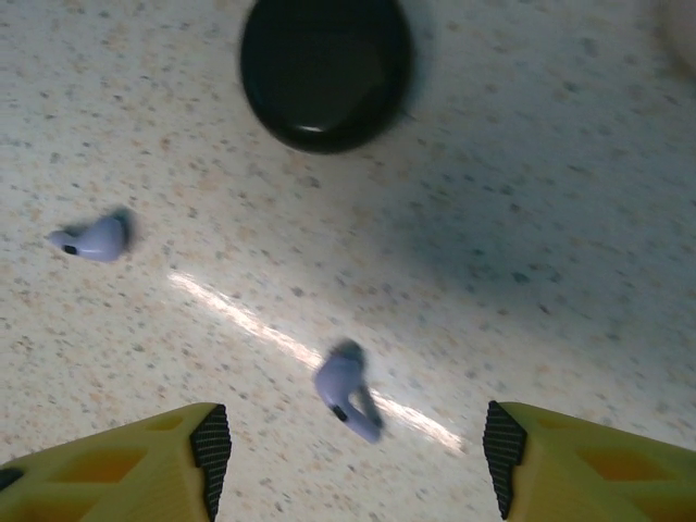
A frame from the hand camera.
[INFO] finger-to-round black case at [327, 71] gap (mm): 87
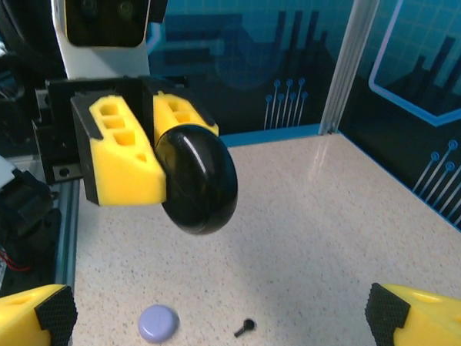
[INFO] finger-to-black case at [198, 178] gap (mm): 47
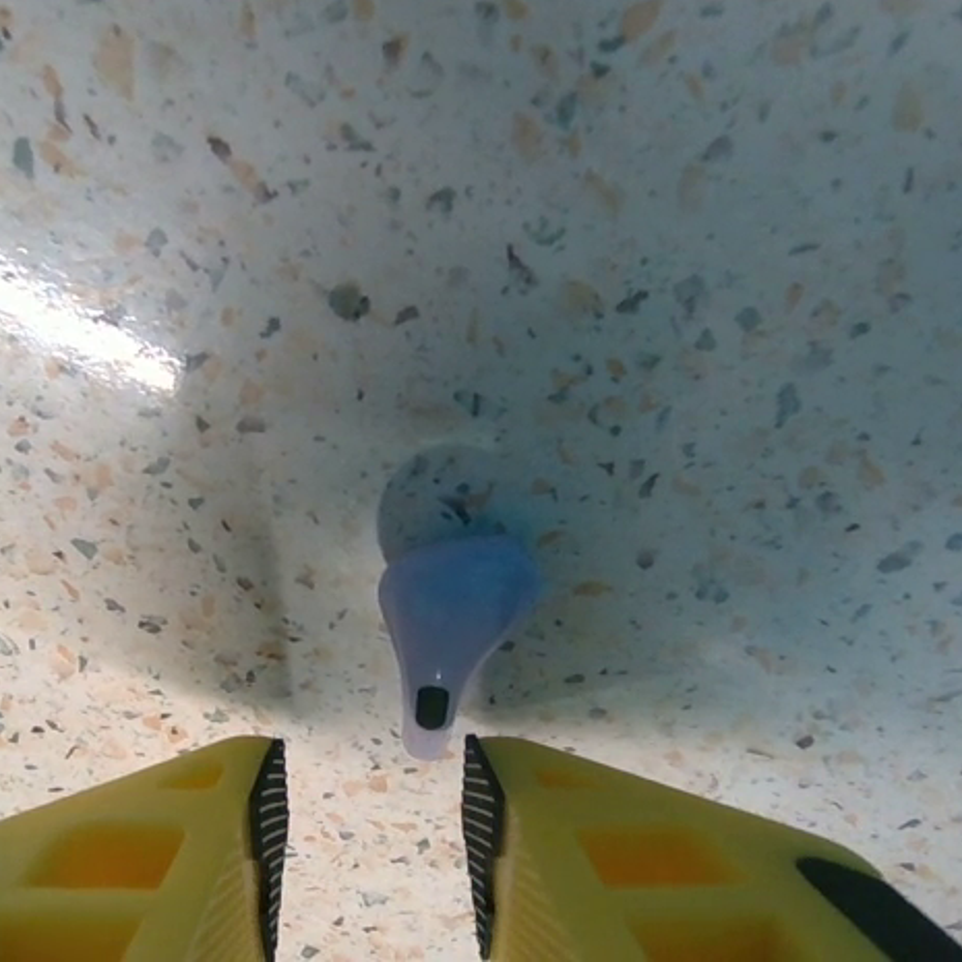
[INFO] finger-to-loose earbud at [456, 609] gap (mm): 26
